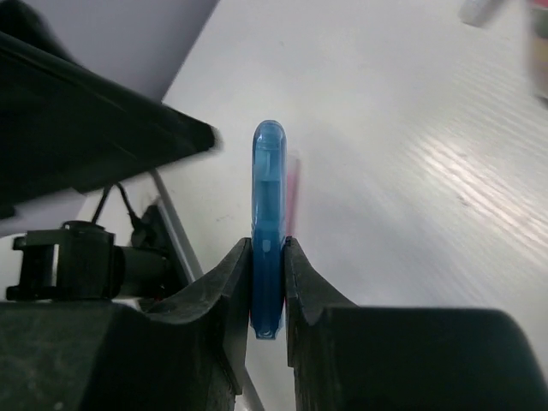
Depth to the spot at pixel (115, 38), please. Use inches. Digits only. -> 19.1
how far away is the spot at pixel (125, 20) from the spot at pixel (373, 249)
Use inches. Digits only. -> 18.6
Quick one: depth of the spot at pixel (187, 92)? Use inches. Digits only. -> 18.8
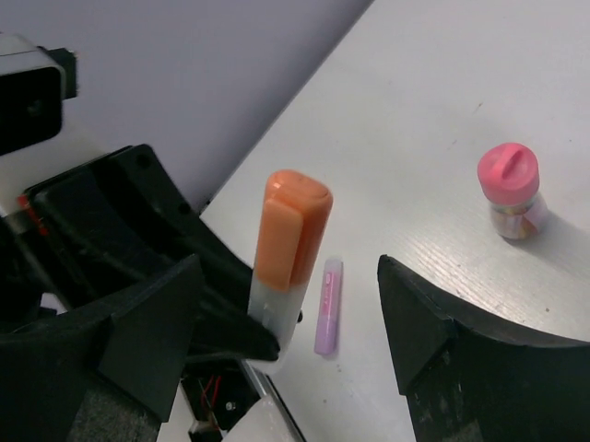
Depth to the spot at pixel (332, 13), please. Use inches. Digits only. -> 25.6
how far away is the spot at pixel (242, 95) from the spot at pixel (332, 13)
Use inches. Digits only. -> 8.7
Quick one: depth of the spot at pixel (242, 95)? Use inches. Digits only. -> 25.4
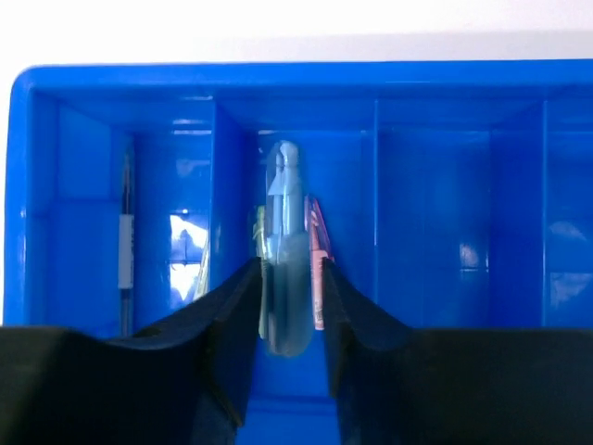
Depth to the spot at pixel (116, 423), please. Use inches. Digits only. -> 2.1
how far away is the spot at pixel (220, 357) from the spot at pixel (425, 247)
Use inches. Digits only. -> 6.7
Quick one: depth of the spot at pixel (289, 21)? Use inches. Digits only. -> 9.7
